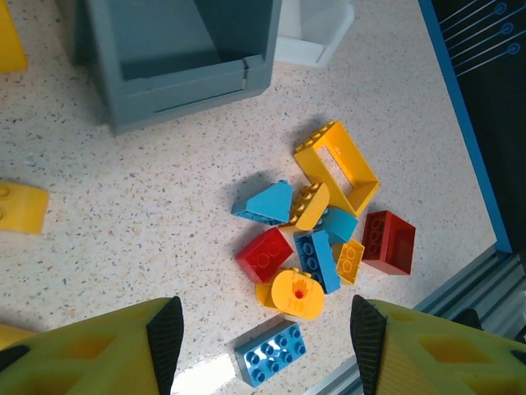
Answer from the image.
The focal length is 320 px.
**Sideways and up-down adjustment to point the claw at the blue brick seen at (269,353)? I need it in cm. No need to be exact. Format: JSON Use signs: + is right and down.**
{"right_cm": 0, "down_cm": 18}

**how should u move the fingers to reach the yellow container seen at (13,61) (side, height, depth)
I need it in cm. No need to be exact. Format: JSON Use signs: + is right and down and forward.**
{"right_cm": -18, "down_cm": -6, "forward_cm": 17}

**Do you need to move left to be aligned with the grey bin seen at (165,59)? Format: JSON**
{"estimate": true}

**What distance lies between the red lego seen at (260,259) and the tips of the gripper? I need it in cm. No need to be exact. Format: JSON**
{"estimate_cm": 21}

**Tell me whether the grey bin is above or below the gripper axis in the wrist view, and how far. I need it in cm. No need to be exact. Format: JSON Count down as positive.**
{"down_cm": -5}

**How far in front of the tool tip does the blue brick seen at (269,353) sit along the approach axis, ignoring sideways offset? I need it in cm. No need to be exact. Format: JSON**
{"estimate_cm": 13}

